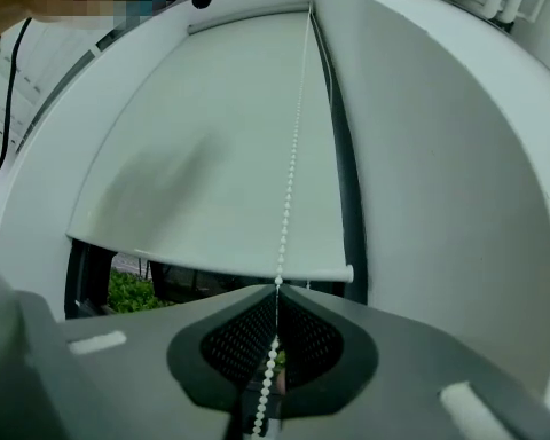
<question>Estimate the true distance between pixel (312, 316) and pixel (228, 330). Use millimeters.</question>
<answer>38 mm.</answer>
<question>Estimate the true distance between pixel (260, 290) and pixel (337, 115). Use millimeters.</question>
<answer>347 mm.</answer>
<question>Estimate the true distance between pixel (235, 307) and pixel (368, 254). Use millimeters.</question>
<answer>215 mm.</answer>
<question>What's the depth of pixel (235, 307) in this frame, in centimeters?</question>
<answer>8.0 cm.</answer>
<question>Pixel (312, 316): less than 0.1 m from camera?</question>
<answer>Yes.</answer>
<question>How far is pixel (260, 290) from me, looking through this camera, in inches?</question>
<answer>4.0 in.</answer>
